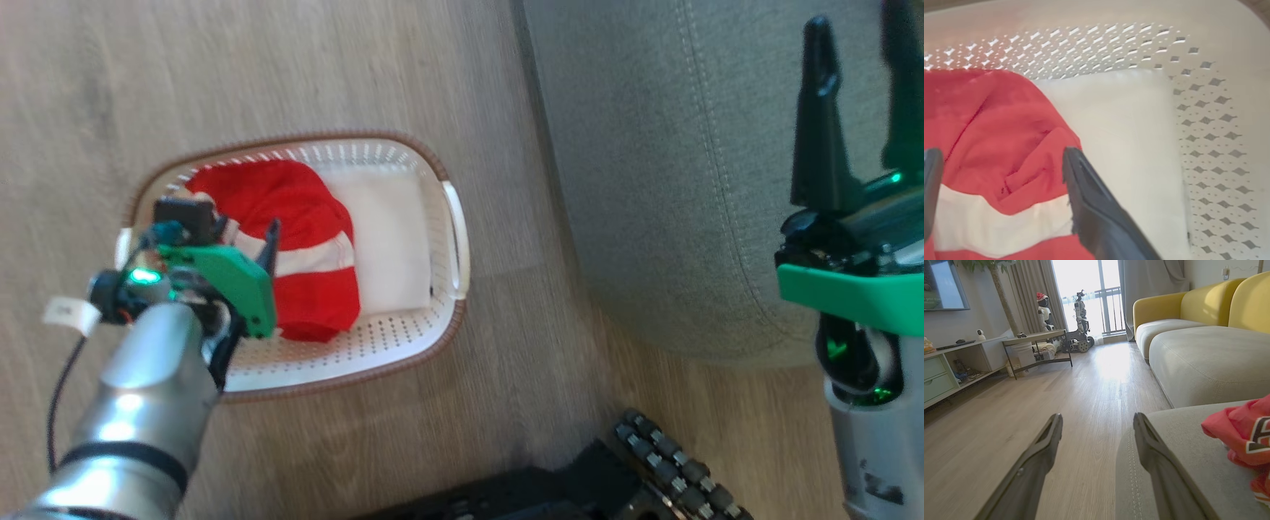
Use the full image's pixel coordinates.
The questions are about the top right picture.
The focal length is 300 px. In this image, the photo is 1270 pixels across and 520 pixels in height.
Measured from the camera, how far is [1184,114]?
25.3 cm

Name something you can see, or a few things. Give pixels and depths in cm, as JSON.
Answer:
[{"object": "red garment", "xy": [994, 112], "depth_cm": 18.0}]

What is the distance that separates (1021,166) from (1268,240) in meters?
0.17

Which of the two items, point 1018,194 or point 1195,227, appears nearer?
point 1018,194

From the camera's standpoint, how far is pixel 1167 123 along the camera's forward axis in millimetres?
261

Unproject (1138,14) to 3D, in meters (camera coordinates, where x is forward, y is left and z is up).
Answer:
(0.171, -0.021, 0.062)

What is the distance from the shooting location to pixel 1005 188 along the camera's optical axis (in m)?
0.18

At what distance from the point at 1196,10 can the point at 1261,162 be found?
10.8 cm

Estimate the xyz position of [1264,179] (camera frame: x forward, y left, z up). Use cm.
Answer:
(22.5, -10.3, -3.1)

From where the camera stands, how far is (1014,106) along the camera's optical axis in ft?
0.61

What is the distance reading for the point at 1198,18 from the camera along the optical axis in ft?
0.59

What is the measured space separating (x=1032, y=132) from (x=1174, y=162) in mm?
130

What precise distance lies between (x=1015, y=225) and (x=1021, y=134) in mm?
56

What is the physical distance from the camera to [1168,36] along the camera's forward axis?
0.20 meters

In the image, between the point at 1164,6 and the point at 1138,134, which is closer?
the point at 1164,6

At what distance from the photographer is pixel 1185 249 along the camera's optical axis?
0.28 m

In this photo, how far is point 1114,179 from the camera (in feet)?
0.85

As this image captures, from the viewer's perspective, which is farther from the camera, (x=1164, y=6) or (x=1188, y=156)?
(x=1188, y=156)
